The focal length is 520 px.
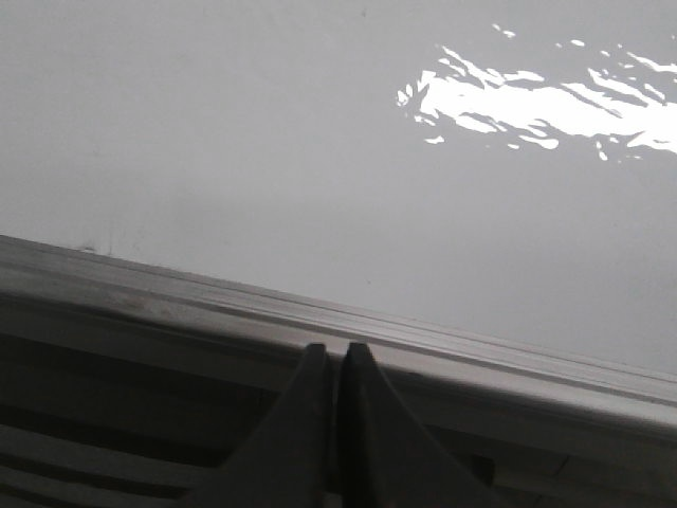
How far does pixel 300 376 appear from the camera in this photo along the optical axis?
0.312ft

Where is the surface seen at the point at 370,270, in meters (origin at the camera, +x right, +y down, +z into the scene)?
(0.012, 0.014, 0.191)

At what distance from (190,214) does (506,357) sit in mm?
125

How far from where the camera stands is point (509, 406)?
0.586 ft

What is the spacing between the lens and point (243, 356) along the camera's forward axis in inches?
7.05

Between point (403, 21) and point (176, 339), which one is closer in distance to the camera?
point (176, 339)

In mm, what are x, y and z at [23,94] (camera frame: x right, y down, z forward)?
(-121, -53, 202)

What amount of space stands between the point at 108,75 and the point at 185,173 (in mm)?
50

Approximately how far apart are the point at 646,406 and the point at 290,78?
173mm

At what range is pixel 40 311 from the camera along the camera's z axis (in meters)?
0.177

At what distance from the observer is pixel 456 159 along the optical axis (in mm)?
197

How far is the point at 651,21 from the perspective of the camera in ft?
0.670

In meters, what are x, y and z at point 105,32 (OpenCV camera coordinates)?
(-0.092, -0.079, 0.206)

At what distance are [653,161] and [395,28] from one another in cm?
10.9

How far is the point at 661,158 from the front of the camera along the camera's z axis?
196mm

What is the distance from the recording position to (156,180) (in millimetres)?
197

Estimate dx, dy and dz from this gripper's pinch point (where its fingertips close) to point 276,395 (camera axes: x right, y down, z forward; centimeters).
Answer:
(-2.2, 2.6, 7.3)

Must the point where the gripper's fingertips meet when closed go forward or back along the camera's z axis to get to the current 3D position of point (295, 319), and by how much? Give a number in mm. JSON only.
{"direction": "forward", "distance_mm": 69}

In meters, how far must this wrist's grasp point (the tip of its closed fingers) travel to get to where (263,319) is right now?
0.072

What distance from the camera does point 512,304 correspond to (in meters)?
0.189

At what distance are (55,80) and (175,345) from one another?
4.45 inches

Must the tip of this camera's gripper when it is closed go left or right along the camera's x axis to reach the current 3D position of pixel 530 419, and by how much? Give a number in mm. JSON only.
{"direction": "right", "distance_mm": 66}

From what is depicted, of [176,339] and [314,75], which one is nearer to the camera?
[176,339]

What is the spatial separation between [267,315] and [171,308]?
0.107 feet
